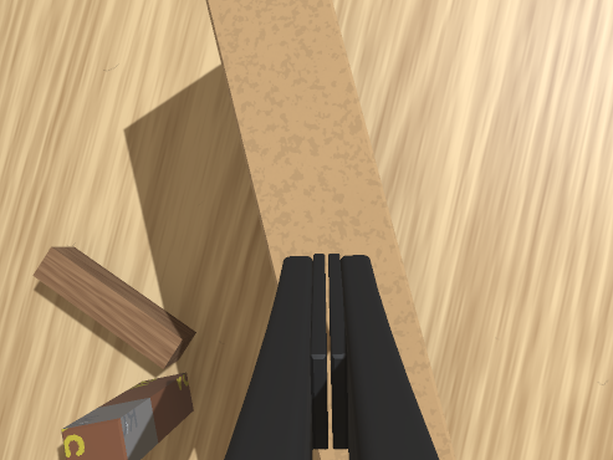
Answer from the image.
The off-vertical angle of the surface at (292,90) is 90 deg.
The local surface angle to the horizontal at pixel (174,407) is 90 deg.
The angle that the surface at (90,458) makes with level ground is 0 deg.
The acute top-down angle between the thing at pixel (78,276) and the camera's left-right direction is 33 deg.
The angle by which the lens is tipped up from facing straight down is 7 deg.
